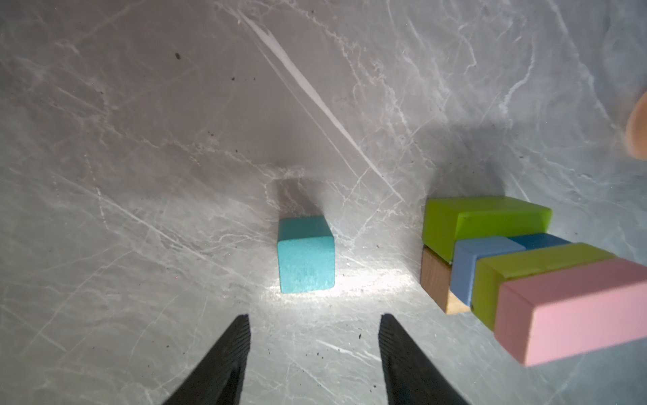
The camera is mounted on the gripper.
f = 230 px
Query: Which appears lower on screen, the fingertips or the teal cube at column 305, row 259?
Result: The fingertips
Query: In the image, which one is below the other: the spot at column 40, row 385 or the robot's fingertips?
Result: The spot at column 40, row 385
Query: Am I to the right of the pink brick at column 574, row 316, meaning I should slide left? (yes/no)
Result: No
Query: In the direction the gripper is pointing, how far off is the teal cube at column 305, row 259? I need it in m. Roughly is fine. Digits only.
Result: 0.03
